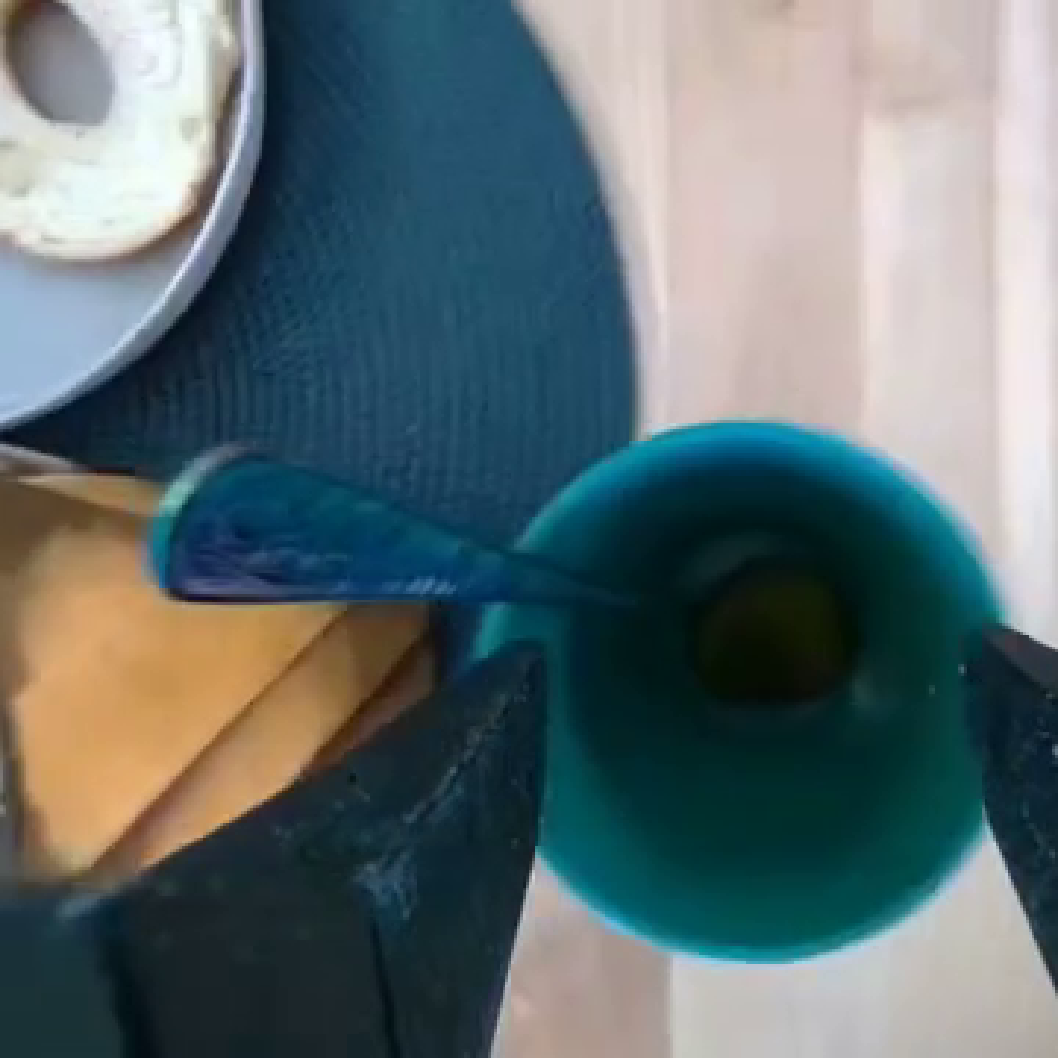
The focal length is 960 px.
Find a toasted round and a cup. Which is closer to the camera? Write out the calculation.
Toasted round: at (80, 192), depth ≈ 24.8 cm
Cup: at (759, 806), depth ≈ 17.3 cm
Depths: 17.3 < 24.8
Answer: cup
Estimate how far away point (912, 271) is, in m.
0.237
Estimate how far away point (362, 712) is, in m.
0.205
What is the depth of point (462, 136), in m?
0.250
